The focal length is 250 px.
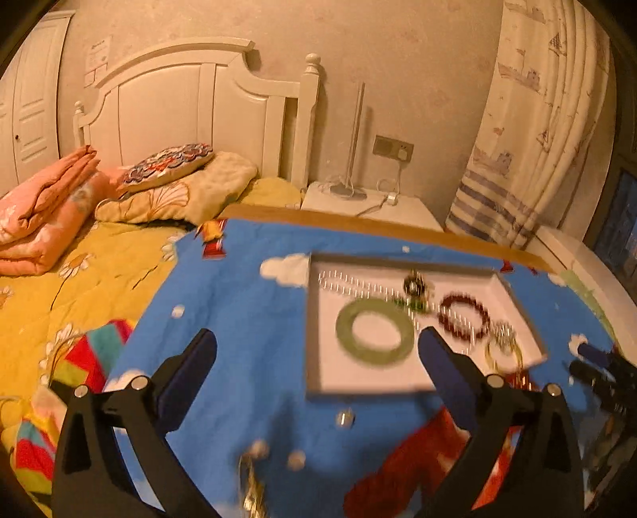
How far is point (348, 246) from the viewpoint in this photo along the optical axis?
35.5cm

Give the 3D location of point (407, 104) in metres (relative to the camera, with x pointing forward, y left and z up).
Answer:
(0.827, -0.380, 0.665)

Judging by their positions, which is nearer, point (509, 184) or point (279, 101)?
point (509, 184)

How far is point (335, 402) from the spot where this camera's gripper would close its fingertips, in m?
0.087

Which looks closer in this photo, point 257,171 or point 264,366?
point 264,366

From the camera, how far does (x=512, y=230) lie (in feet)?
1.850

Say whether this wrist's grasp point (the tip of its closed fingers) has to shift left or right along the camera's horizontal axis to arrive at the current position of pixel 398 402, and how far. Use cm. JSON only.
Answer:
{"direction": "right", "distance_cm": 6.9}

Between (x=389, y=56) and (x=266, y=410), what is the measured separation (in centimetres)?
115.0

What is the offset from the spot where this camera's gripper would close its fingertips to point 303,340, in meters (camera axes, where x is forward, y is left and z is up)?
(0.095, 0.013, -0.040)

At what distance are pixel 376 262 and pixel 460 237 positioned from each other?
287 millimetres

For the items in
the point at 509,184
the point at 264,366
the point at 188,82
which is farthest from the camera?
the point at 188,82

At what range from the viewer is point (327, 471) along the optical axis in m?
0.129

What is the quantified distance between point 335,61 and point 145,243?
3.155 ft

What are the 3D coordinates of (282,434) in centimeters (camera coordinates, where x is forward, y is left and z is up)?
(15.0, 2.6, -12.9)

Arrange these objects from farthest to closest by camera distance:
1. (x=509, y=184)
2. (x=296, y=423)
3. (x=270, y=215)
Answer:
1. (x=509, y=184)
2. (x=270, y=215)
3. (x=296, y=423)

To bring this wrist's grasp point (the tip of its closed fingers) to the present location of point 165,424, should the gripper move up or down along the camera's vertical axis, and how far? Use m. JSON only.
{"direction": "down", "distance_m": 0.018}

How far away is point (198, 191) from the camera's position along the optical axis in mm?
678

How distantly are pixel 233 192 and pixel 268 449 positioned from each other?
792 mm

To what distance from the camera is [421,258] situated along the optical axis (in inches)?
13.99

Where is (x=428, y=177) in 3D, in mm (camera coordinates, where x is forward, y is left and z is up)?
(1007, -514, 393)

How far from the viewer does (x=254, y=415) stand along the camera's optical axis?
0.159 meters

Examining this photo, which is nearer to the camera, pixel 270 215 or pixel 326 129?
pixel 270 215

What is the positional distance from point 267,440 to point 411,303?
0.209 meters

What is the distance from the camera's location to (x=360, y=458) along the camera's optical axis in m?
0.139

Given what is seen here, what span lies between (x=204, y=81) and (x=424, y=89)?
0.936 m

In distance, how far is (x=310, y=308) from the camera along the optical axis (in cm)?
24.3

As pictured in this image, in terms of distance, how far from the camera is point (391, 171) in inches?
39.85
